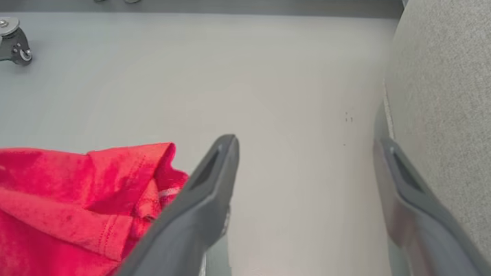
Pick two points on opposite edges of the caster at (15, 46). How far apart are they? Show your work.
Real size ≈ 6.3 cm
Edges: (13, 62), (19, 27)
Size in pixels = √((19 - 13)² + (62 - 27)²) = 36 px
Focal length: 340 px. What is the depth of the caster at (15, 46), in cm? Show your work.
Depth = focal length · real size / size in pixels = 340 · 6.3 / 36 = 59.5 cm
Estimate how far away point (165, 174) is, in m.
0.296
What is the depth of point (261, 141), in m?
0.525
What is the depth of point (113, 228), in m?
0.255
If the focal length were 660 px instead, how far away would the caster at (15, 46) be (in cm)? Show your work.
Depth = focal length · real size / size in pixels = 660 · 6.3 / 36 = 115.5 cm
